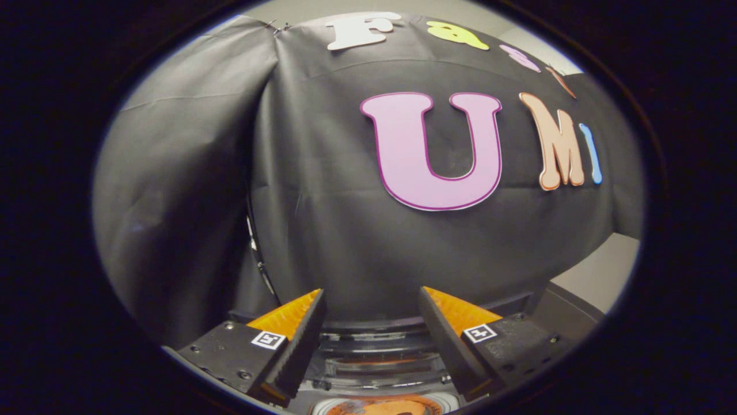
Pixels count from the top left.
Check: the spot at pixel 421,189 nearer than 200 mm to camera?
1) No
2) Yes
1)
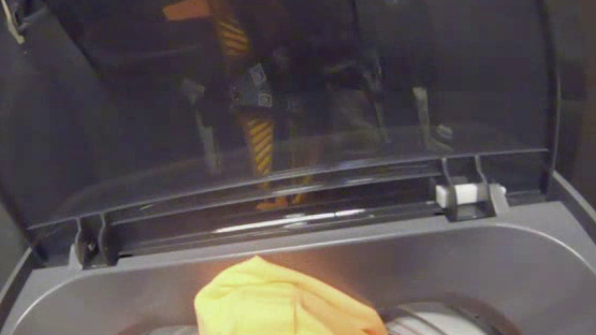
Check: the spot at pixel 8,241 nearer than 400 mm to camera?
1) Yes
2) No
1)
